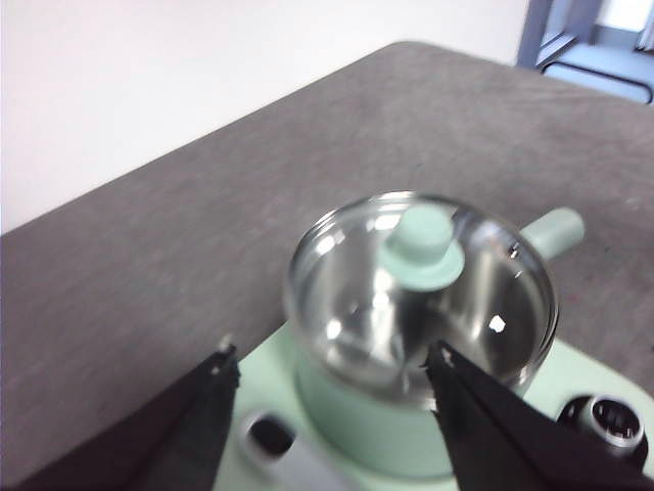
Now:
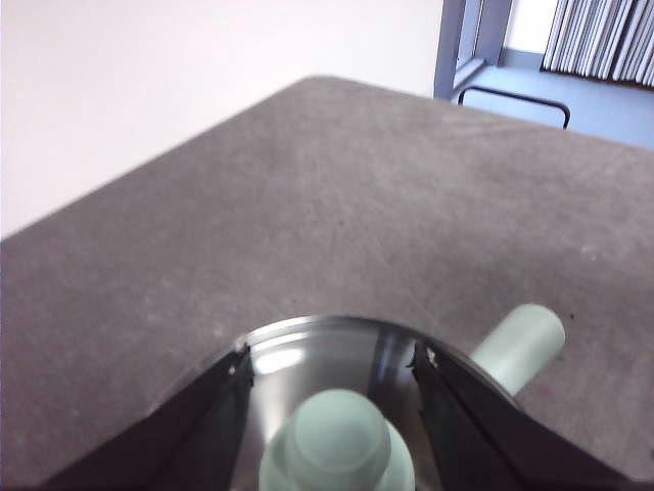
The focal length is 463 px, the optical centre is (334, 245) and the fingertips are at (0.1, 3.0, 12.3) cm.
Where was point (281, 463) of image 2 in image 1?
[391, 245]
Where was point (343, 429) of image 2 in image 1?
[430, 226]
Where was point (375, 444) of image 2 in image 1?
[446, 235]
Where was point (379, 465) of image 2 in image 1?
[446, 246]
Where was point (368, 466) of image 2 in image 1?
[441, 244]
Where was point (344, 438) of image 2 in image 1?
[430, 229]
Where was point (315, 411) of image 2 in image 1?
[414, 215]
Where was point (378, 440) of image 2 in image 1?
[447, 234]
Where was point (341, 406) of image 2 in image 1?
[429, 217]
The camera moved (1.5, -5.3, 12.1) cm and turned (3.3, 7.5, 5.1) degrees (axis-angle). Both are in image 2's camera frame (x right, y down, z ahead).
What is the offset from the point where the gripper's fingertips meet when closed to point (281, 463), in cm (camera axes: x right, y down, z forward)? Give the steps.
In image 1: (391, 245)
Lens distortion: small
Without the rotation = (391, 245) rotated by (-3.3, -7.5, -5.1) degrees = (331, 269)
Disparity in y = 269 − 463 = -194 px
Pixels from centre = 269 − 245 = 24 px
Depth = (focal length × move down − pixels from centre × move ahead) ÷ disparity = (463 × (-5.3) − 24 × 12.1) ÷ (-194) = (-2453.9 − 290.4) ÷ (-194) = -2744.3 ÷ (-194) = 14.1 cm
Right of the camera = (x − centre x) × depth ÷ focal length = (281 − 334) × 14.1 ÷ 463 = -1.6 cm
Down from the camera = (y − centre y) × depth ÷ focal length = (463 − 245) × 14.1 ÷ 463 = 6.6 cm
Offset = (right, down, depth) − fingertips = (-1.6, 6.6, 14.1) − (0.1, 3.0, 12.3) = (-1.7, 3.6, 1.8) cm
Would closing now pinch that exact spot? no
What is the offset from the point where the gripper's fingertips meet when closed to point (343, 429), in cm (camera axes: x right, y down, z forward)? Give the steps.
In image 1: (430, 226)
Lens distortion: small
Without the rotation = (430, 226) rotated by (-3.3, -7.5, -5.1) degrees = (367, 247)
Disparity in y = 247 − 429 = -182 px
Pixels from centre = 247 − 245 = 2 px
Depth = (focal length × move down − pixels from centre × move ahead) ÷ disparity = (463 × (-5.3) − 2 × 12.1) ÷ (-182) = (-2453.9 − 24.2) ÷ (-182) = -2478.1 ÷ (-182) = 13.6 cm
Right of the camera = (x − centre x) × depth ÷ focal length = (343 − 334) × 13.6 ÷ 463 = 0.3 cm
Down from the camera = (y − centre y) × depth ÷ focal length = (429 − 245) × 13.6 ÷ 463 = 5.4 cm
Offset = (right, down, depth) − fingertips = (0.3, 5.4, 13.6) − (0.1, 3.0, 12.3) = (0.2, 2.4, 1.3) cm
Would closing now pinch that exact spot? no
